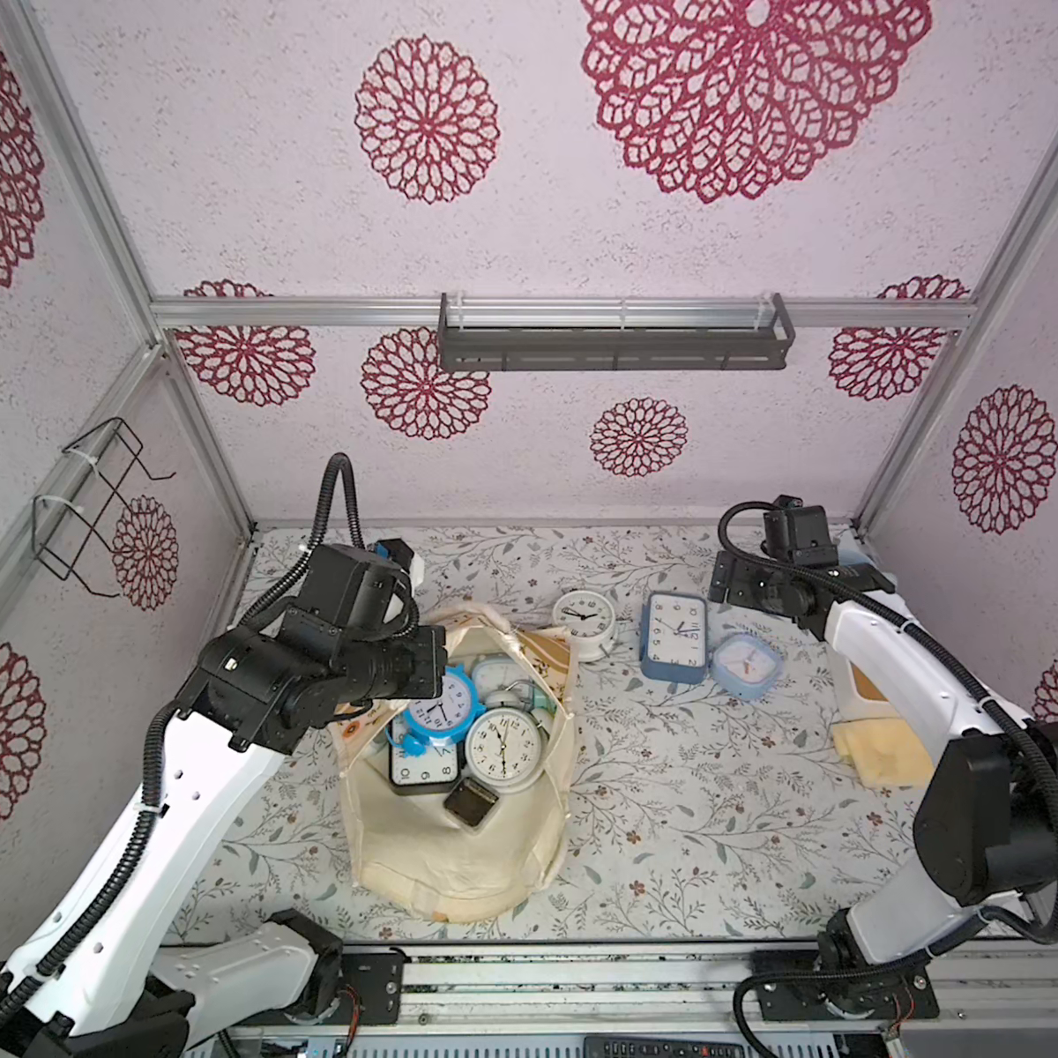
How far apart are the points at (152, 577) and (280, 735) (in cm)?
68.9
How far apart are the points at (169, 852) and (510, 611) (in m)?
0.745
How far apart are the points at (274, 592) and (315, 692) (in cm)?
9.0
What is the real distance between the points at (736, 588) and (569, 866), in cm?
41.5
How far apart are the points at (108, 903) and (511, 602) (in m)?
0.794
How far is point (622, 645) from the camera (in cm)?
105.2
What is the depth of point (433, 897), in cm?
75.9
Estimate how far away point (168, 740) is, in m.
0.418
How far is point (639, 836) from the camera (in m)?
0.871
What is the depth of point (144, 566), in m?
0.966
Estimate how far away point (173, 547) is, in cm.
104.2
